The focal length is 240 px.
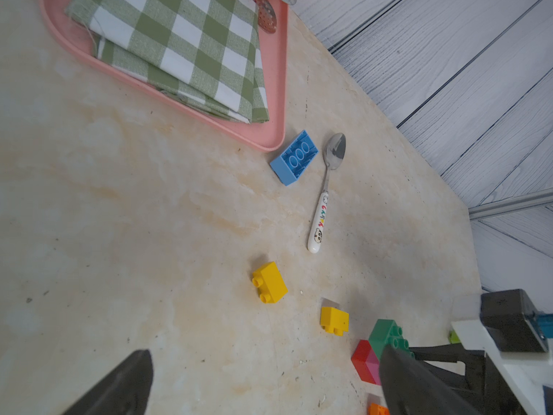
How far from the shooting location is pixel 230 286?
0.214 m

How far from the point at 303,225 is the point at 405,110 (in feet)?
1.433

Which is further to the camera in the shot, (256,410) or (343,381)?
(343,381)

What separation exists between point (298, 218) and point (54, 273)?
0.745 ft

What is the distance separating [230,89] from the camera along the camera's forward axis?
246mm

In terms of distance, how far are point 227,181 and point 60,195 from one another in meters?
0.130

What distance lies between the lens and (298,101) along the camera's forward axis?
0.356 meters

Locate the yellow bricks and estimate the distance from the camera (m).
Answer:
[269, 283], 0.225 m

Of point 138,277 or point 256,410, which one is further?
point 256,410

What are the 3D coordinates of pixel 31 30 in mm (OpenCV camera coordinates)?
(-171, -115, 164)

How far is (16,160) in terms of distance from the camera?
14.1cm

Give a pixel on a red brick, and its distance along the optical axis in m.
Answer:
(362, 359), 0.284 m

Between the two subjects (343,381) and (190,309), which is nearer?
(190,309)

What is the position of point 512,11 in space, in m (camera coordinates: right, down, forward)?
(0.378, -0.297, 0.436)

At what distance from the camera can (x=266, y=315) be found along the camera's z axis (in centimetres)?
23.1

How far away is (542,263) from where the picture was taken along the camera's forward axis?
0.668 meters

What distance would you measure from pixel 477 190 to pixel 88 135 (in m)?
0.928

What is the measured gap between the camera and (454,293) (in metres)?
0.566

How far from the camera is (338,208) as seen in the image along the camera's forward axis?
1.166 feet
